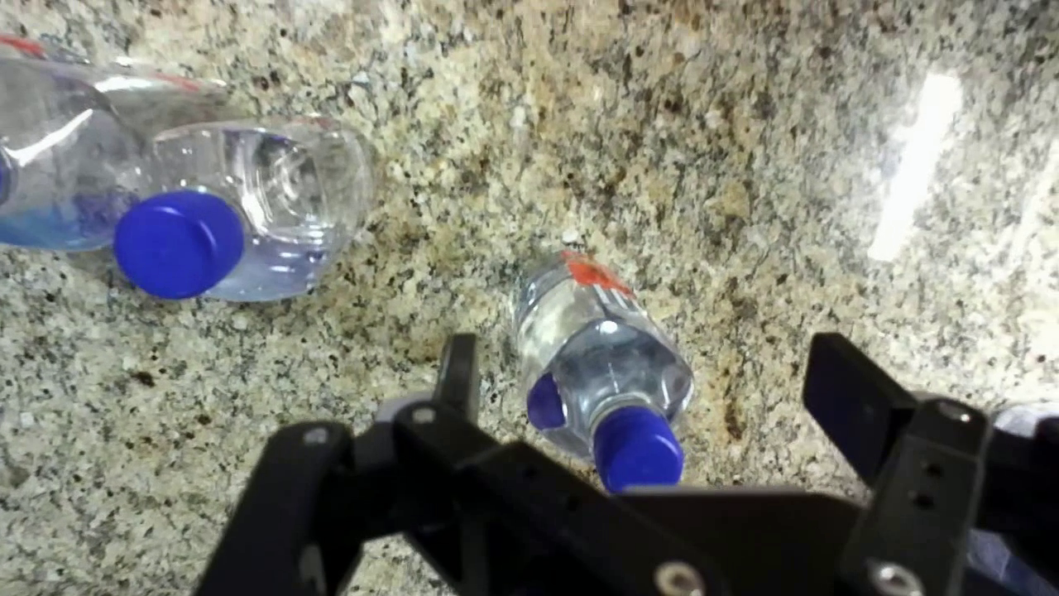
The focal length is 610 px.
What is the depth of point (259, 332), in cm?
37.0
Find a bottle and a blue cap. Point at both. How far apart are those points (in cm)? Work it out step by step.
Bottle: at (608, 383), depth ~ 23.6 cm
Blue cap: at (178, 234), depth ~ 17.1 cm
Difference in the image plane ~ 13.9 cm
Depth difference = 23.6 - 17.1 = 6.5 cm
Distance = sqrt(difference in the image plane**2 + depth difference**2) = sqrt(13.9**2 + 6.5**2) = 15.3 cm
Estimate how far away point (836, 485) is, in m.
0.44
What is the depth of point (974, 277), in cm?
40.2
